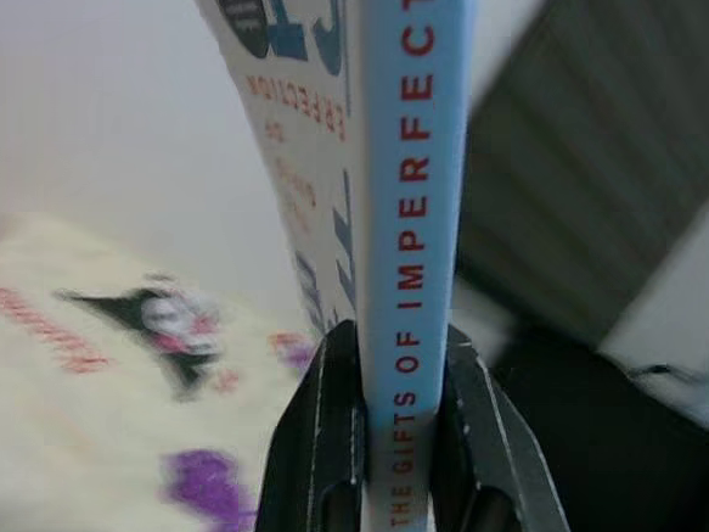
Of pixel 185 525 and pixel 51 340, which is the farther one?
pixel 51 340

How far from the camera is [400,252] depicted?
64 mm

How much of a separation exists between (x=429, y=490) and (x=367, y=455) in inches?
0.56

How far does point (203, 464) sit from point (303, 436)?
1.659 ft

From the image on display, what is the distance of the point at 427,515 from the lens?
0.286 feet

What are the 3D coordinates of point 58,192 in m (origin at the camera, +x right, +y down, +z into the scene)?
(-0.460, -0.114, 0.769)

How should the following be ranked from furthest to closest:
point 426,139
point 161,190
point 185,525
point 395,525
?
point 161,190, point 185,525, point 395,525, point 426,139

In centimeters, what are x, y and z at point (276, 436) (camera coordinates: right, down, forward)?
(-1.1, 2.4, 7.0)

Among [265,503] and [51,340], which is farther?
[51,340]

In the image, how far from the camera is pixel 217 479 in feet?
1.654

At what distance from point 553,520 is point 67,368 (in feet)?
1.910

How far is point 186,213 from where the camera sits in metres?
0.823

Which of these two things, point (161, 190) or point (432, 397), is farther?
point (161, 190)

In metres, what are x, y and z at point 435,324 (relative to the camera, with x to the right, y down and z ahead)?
(0.011, 0.008, 0.068)

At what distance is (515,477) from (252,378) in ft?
2.517

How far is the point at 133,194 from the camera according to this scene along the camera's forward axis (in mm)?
793

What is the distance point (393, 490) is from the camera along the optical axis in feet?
0.270

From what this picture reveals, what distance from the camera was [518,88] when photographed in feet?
2.740

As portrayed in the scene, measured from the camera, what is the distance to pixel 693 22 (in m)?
0.828

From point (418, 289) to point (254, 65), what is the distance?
0.105 m

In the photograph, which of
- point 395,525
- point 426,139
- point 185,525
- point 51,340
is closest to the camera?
point 426,139

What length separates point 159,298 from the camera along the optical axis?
31.90 inches

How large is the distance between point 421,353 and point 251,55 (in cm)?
11.1
